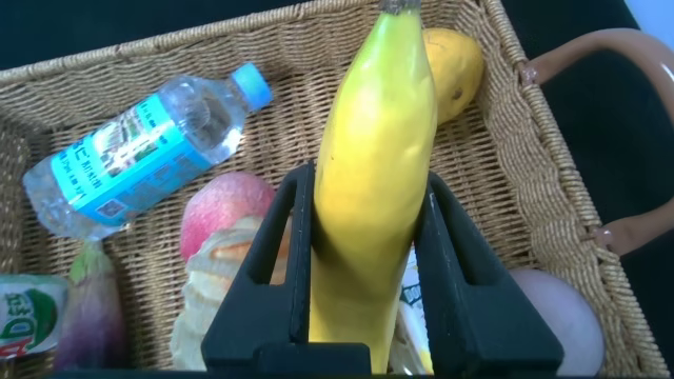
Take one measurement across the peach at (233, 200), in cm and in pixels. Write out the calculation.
Real span ~ 5.8 cm
Edge pixels: (180, 231), (265, 182)
Span in the image = sqrt((265 - 180)**2 + (231 - 182)**2) = 98 px
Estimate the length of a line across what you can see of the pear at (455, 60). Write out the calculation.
Real span ~ 5.5 cm
Edge pixels: (450, 30), (463, 109)
Span in the image = sqrt((463 - 450)**2 + (109 - 30)**2) = 80 px
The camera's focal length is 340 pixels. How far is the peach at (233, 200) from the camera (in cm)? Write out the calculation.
Distance from the camera = focal length * real span / span in the image = 340 * 5.8 / 98 = 20.1 cm
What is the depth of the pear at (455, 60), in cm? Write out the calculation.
Distance from the camera = focal length * real span / span in the image = 340 * 5.5 / 80 = 23.4 cm
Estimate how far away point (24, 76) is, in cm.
24.6
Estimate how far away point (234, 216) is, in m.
0.196
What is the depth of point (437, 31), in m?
0.233
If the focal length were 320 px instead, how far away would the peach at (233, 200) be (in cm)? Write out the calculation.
Distance from the camera = focal length * real span / span in the image = 320 * 5.8 / 98 = 18.9 cm
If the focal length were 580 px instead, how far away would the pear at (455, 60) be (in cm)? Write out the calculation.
Distance from the camera = focal length * real span / span in the image = 580 * 5.5 / 80 = 39.9 cm
